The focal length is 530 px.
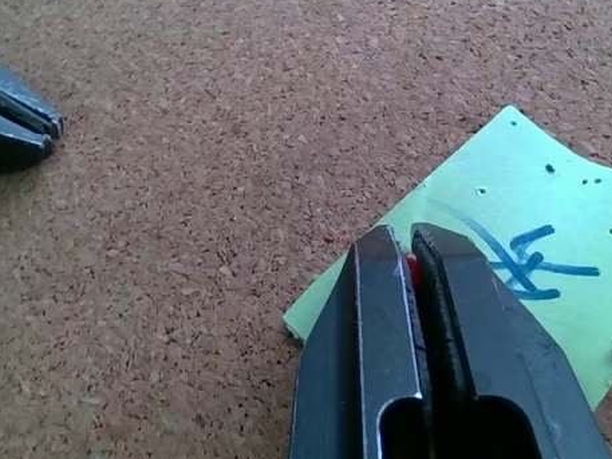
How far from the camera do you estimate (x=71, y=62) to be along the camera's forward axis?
0.147 metres

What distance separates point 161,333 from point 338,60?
0.081 metres

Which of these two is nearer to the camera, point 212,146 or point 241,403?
point 241,403

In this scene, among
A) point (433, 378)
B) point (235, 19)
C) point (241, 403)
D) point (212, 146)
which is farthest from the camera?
point (235, 19)

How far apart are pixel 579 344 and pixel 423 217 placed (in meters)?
0.038

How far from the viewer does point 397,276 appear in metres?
0.079

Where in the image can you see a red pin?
(411, 261)

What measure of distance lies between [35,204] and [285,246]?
6.0 cm

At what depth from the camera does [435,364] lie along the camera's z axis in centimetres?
6.9

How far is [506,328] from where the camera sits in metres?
0.066

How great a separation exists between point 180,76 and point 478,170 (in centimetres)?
8.0

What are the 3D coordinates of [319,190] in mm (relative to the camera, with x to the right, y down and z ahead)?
(3, -9, 118)

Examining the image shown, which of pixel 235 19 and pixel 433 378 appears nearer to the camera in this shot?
pixel 433 378

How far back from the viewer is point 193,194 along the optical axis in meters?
0.121

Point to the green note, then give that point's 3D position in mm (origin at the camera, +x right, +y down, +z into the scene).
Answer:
(543,257), at (47, 6, 103)

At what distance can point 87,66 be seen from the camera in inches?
5.71

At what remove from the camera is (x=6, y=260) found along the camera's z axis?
11.8 cm

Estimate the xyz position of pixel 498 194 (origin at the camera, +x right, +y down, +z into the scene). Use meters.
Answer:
(0.042, -0.008, 0.112)

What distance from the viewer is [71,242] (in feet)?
0.387
